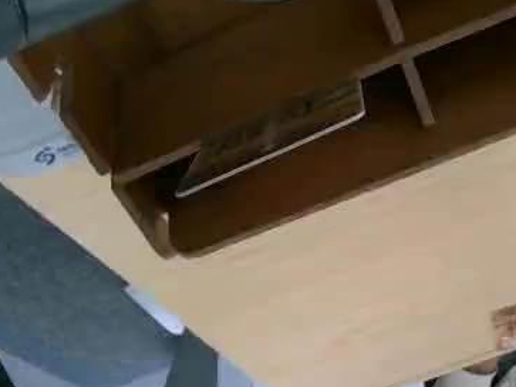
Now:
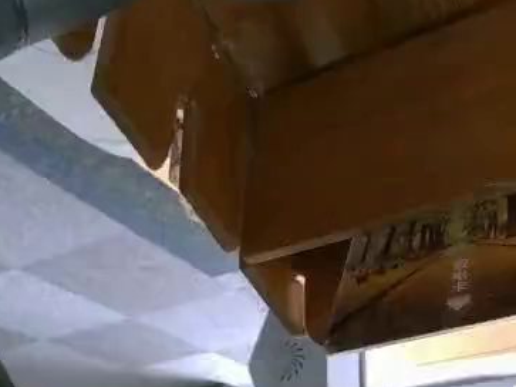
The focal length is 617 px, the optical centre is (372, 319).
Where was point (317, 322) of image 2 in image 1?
[177, 238]
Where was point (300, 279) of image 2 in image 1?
[162, 219]
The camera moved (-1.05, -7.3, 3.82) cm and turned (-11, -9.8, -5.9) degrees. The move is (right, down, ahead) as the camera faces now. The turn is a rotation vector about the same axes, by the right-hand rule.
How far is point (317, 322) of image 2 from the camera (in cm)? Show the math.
In image 1: (177, 238)
Lens distortion: small
Without the rotation = (177, 238) rotated by (11, 9.8, 5.9) degrees = (297, 104)
Parallax in y = 104 - 322 = -218 px
Pixels from centre = 104 - 319 = -215 px
Depth = (focal length × move down - pixels from centre × move ahead) / parallax = (617 × (-7.3) - (-215) × 3.82) / (-218) = (-4504.1 - (-821.3)) / (-218) = -3682.8 / (-218) = 16.9 cm
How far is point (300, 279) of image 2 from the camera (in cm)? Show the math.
In image 1: (162, 219)
Lens distortion: small
Without the rotation = (162, 219) rotated by (11, 9.8, 5.9) degrees = (284, 82)
Parallax in y = 82 - 279 = -197 px
Pixels from centre = 82 - 319 = -237 px
Depth = (focal length × move down - pixels from centre × move ahead) / parallax = (617 × (-7.3) - (-237) × 3.82) / (-197) = (-4504.1 - (-905.34)) / (-197) = -3598.76 / (-197) = 18.3 cm
